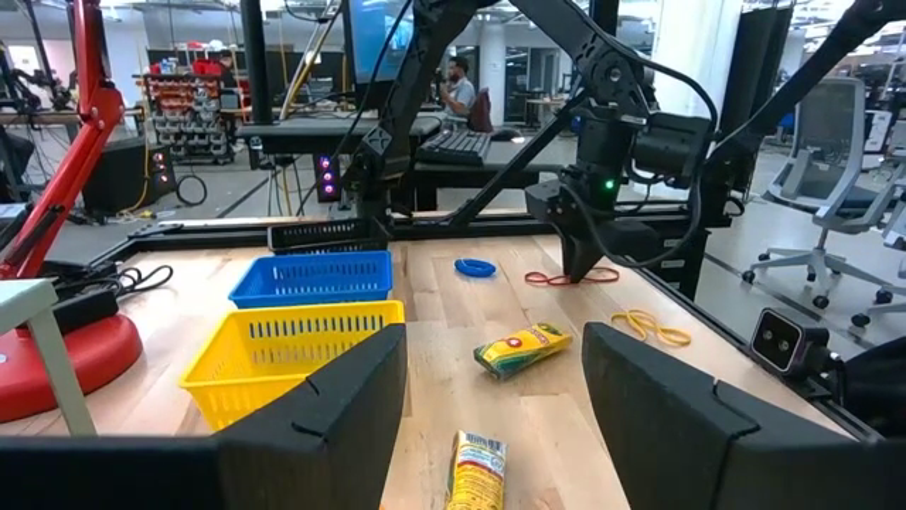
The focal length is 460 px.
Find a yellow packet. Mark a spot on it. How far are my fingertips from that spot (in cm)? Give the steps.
Where the fingertips would meet: at (499, 340), depth ≈ 11.0 cm
Yellow packet: at (479, 452), depth ≈ 28.7 cm
Forward = object depth - fingertip depth = 28.7 - 11.0 = 17.7 cm
Right of the fingertips ≈ 0.4 cm
Down from the fingertips ≈ 10.2 cm
Distance = √(forward² + right² + down²) = √(17.7² + 0.4² + 10.2²) = 20.4 cm
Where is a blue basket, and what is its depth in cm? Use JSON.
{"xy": [288, 281], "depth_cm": 53.1}
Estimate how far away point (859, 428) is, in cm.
33.7
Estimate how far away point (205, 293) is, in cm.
56.8
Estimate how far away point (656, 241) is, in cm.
50.8
